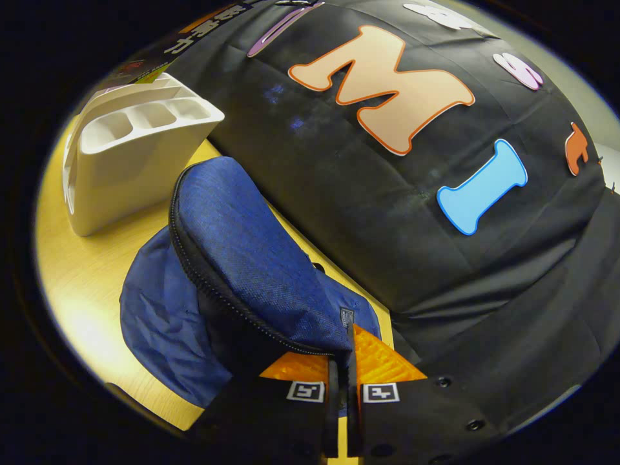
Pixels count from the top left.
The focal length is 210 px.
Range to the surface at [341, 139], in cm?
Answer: About 43.0 cm
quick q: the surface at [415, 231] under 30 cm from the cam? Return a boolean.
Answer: False
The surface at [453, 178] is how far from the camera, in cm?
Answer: About 38.1 cm
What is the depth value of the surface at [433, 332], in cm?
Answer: About 56.4 cm
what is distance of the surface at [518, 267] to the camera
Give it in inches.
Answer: About 15.4 in
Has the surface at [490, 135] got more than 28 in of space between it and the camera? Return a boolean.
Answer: False
